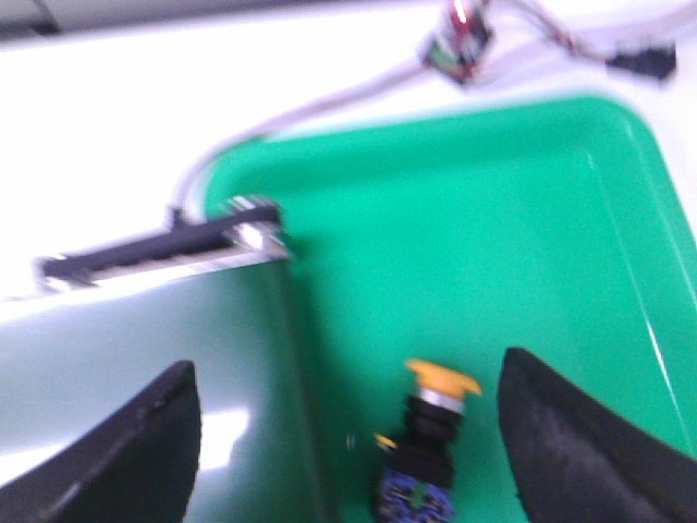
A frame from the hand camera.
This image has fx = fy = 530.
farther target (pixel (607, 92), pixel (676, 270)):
Pixel (607, 92)
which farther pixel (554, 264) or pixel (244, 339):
Pixel (554, 264)
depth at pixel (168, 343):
22.0 cm
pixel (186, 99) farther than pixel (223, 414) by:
10.8 cm
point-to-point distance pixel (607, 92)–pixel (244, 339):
27.9 cm
